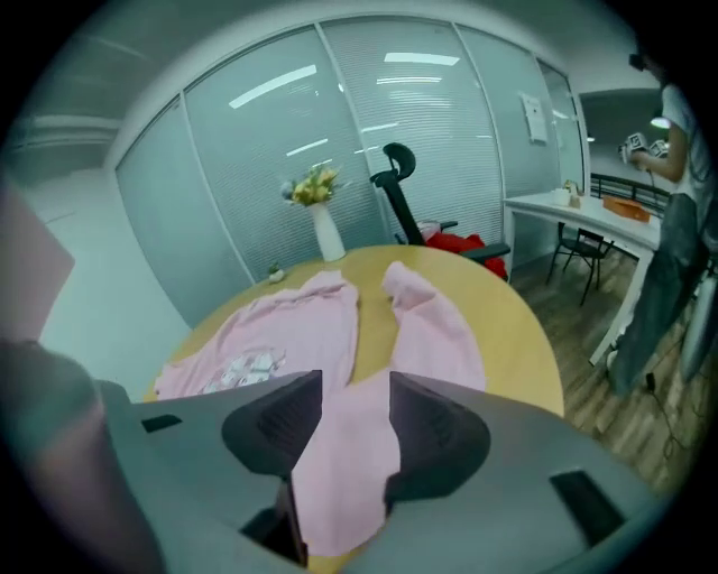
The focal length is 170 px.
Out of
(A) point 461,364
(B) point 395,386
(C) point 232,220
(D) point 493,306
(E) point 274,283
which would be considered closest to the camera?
(B) point 395,386

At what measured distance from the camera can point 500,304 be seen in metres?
0.23

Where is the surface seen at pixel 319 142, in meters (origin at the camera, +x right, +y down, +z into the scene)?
(-0.226, -0.895, 0.836)

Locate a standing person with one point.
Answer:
[679,169]

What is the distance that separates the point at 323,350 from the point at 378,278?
0.24 metres

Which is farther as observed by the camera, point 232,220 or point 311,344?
point 232,220

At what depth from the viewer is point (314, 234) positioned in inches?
43.50

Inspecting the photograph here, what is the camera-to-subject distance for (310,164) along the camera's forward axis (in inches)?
35.17

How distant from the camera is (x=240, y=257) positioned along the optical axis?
1.10 m

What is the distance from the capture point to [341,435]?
0.14 m

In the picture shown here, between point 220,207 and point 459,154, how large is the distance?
1720 millimetres

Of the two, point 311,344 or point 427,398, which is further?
point 311,344

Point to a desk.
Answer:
(583, 214)

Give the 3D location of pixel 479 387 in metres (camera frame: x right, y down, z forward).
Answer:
(0.131, 0.105, 0.141)

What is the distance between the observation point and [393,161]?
2.381 feet

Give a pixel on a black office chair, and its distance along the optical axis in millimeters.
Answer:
(398, 192), 584 millimeters

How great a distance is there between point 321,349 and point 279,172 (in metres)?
1.13

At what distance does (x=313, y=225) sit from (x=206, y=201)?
80.9 cm

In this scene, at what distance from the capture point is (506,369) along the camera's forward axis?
0.14 m

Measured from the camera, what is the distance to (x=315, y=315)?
343 millimetres
